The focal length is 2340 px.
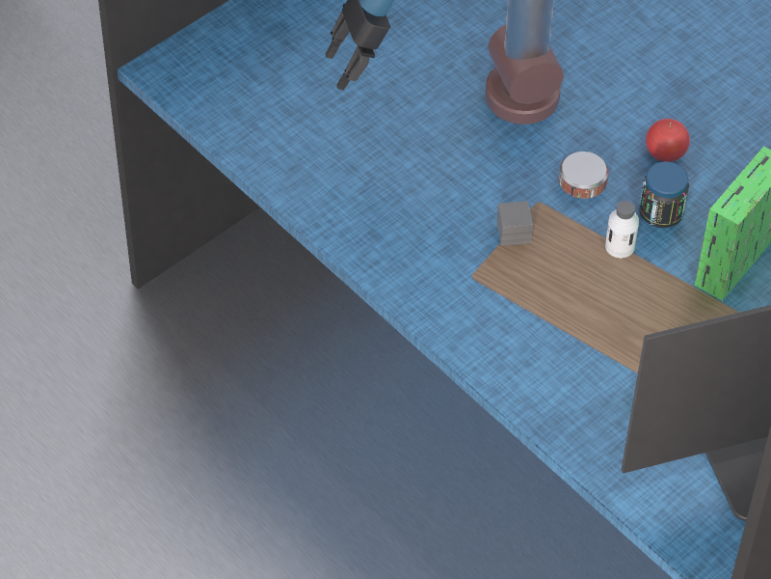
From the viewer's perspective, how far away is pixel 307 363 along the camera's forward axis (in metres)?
4.632

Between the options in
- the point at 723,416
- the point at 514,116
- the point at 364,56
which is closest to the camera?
the point at 723,416

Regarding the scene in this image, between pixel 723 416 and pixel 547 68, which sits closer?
pixel 723 416

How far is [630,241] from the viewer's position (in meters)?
3.950

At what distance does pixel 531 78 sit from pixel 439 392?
78.3 cm

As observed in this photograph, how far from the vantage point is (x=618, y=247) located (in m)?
3.958

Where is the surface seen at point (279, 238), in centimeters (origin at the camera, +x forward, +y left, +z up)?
(482.2, 21.9, 10.4)

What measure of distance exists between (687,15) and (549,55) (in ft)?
1.255

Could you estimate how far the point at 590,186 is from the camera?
403.3 cm

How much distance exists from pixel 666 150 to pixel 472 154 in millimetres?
339

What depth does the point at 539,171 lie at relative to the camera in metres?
4.096

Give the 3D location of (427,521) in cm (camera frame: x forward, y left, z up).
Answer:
(441.5, -7.9, -43.7)

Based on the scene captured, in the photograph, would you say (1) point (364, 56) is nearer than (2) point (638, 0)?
Yes

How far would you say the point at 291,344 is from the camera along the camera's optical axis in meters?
4.660

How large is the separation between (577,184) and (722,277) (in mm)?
316

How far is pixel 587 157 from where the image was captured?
407.0cm

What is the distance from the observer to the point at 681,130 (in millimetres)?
4070
